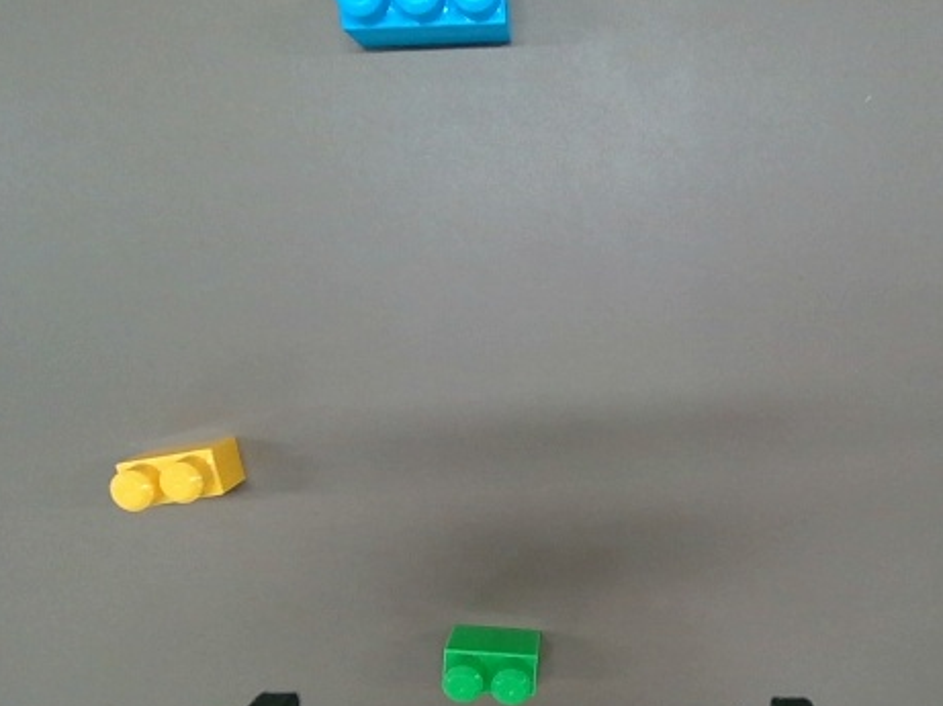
range to the yellow block: 0.485 metres
breadth of the green brick at pixel (x=491, y=666): 0.064 metres
camera-to-blue brick at pixel (x=420, y=3) distance: 0.437 metres
measured depth of the green brick at pixel (x=491, y=666): 0.528 metres
